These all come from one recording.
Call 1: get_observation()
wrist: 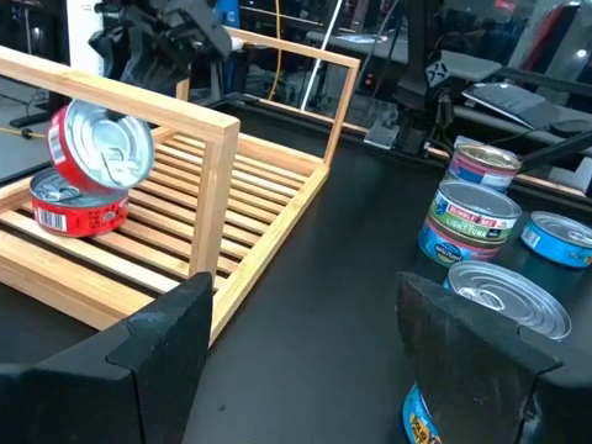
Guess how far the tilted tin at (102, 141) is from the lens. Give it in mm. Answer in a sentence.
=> The camera sees the tilted tin at (102, 141) at a depth of 312 mm.
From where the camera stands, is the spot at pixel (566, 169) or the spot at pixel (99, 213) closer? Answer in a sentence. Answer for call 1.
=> Between the spot at pixel (566, 169) and the spot at pixel (99, 213), the one closer to the camera is the spot at pixel (99, 213).
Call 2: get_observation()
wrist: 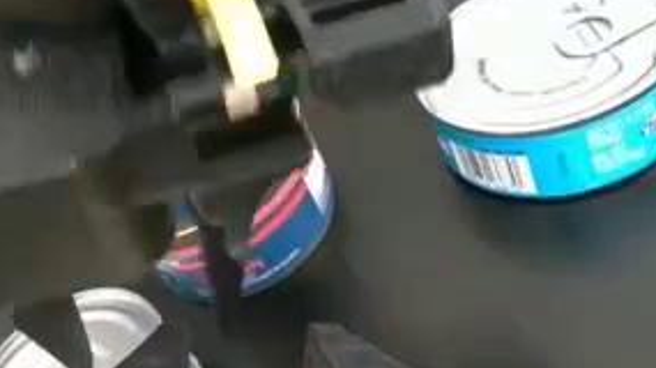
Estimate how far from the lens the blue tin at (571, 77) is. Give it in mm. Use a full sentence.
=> The camera's distance to the blue tin at (571, 77) comes out to 243 mm.
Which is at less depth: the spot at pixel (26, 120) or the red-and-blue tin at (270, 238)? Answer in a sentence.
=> Between the spot at pixel (26, 120) and the red-and-blue tin at (270, 238), the lens is nearest to the spot at pixel (26, 120).
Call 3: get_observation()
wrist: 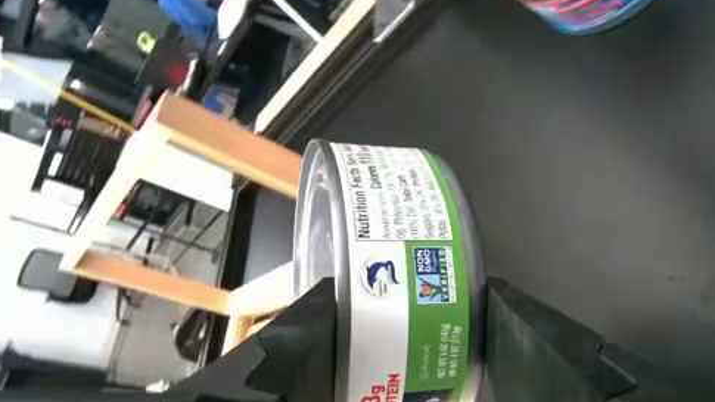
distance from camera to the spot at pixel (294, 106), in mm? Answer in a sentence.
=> The spot at pixel (294, 106) is at a depth of 549 mm.
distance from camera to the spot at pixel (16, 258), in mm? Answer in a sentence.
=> As far as I can tell, the spot at pixel (16, 258) is 3886 mm from the camera.
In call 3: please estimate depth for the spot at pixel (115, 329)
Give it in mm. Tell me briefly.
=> The spot at pixel (115, 329) sits 4091 mm from the camera.
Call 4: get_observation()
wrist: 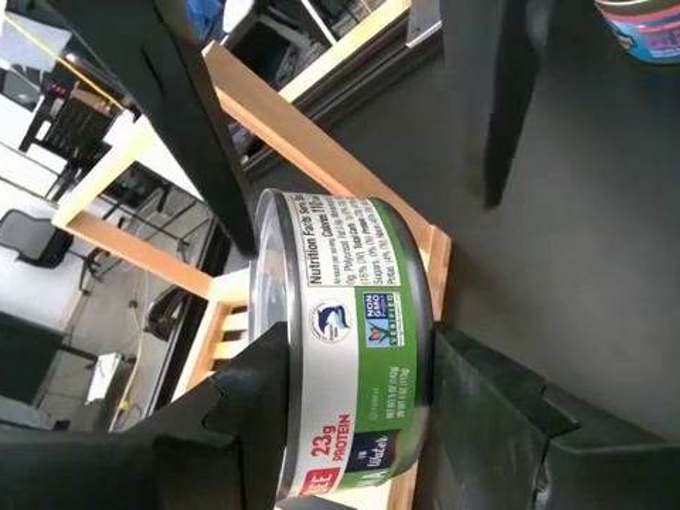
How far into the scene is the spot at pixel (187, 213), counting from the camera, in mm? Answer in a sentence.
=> As far as I can tell, the spot at pixel (187, 213) is 3246 mm from the camera.
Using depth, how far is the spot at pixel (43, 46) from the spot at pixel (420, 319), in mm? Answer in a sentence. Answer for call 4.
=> The straight-line distance between the spot at pixel (43, 46) and the spot at pixel (420, 319) is 3515 mm.
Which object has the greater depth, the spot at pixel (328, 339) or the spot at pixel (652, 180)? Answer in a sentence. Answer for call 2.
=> From the camera's viewpoint, the farther of the spot at pixel (328, 339) and the spot at pixel (652, 180) is the spot at pixel (652, 180).
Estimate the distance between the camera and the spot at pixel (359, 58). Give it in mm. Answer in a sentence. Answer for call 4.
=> The camera sees the spot at pixel (359, 58) at a depth of 456 mm.
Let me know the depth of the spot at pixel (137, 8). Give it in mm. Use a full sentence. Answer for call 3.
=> The camera's distance to the spot at pixel (137, 8) comes out to 2648 mm.
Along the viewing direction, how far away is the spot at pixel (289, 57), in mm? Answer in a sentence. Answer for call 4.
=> From where the picture was taken, the spot at pixel (289, 57) is about 2224 mm away.
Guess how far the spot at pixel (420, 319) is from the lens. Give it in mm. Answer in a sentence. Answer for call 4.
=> Measured from the camera, the spot at pixel (420, 319) is 98 mm away.
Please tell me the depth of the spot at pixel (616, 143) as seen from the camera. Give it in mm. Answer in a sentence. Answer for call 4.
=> The camera sees the spot at pixel (616, 143) at a depth of 221 mm.
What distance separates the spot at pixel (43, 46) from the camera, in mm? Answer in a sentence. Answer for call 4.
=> The spot at pixel (43, 46) has a depth from the camera of 2776 mm.
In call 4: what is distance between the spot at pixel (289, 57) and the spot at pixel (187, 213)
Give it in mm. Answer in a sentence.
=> Taking depth into account, the spot at pixel (289, 57) and the spot at pixel (187, 213) are 1481 mm apart.
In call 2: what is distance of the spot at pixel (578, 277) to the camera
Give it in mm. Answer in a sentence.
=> The spot at pixel (578, 277) has a depth from the camera of 229 mm.
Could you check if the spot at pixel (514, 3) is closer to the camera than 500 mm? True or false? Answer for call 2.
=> True.
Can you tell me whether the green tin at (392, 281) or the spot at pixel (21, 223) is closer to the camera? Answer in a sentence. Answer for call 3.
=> Depth-wise, of the green tin at (392, 281) and the spot at pixel (21, 223), the nearer is the green tin at (392, 281).
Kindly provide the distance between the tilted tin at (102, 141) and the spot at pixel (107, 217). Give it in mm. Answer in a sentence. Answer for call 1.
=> As the crow flies, the tilted tin at (102, 141) to the spot at pixel (107, 217) is 66 mm.
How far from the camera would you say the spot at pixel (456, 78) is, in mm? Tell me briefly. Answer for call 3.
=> The depth of the spot at pixel (456, 78) is 331 mm.
